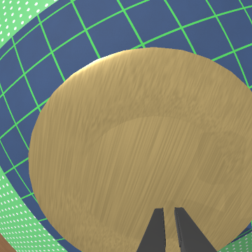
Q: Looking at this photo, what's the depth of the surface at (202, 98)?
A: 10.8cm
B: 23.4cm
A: A
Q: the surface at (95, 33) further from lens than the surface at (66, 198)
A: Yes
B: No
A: B
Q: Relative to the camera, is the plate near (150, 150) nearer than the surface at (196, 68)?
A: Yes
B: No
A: B
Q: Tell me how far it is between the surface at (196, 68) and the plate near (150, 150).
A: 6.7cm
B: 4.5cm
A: A
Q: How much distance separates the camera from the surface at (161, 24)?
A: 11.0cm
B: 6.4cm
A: A
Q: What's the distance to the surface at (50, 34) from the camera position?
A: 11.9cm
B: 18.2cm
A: A
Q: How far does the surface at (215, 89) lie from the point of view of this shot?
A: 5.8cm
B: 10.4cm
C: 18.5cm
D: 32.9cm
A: B
